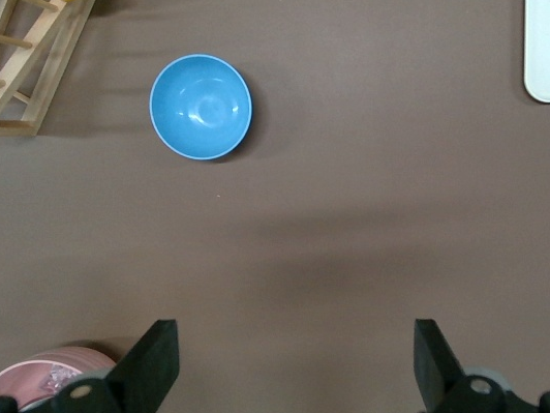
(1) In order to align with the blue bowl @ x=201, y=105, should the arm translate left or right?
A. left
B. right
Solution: A
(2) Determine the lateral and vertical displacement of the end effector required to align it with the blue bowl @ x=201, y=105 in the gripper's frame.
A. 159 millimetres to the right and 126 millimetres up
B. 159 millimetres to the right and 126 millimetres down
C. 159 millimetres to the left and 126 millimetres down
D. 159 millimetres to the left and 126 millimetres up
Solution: D
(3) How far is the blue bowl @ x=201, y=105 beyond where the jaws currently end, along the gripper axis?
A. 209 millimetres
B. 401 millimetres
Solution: B
